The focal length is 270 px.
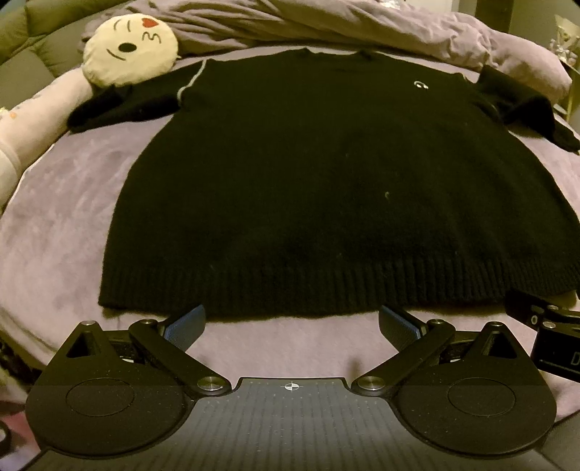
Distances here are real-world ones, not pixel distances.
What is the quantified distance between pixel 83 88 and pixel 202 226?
1.859 feet

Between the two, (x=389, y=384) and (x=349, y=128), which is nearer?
(x=389, y=384)

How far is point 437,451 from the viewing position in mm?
36

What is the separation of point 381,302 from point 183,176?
215 millimetres

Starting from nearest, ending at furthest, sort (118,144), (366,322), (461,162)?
(366,322), (461,162), (118,144)

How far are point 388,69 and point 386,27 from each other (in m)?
0.20

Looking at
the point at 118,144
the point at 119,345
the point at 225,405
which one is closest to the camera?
the point at 225,405

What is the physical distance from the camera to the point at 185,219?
0.22m

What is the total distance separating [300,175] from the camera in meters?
0.24

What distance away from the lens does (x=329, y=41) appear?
0.61 meters

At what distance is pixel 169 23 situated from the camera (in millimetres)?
547

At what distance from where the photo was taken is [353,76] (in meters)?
0.44

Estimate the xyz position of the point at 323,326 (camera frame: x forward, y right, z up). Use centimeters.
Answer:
(19.1, 2.2, -6.3)

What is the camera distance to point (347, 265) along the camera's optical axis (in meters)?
0.20

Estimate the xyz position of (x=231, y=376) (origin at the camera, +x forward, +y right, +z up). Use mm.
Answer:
(170, -43, -95)

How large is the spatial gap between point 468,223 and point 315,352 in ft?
0.57

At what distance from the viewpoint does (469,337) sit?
80 millimetres

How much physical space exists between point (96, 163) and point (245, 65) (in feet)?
1.14

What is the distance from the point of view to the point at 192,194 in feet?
0.78

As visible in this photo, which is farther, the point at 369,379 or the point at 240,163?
the point at 240,163

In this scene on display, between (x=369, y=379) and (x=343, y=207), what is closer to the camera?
(x=369, y=379)

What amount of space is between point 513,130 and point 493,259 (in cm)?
38.3

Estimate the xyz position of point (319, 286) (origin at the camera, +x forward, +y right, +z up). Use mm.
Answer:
(199, 19, -34)
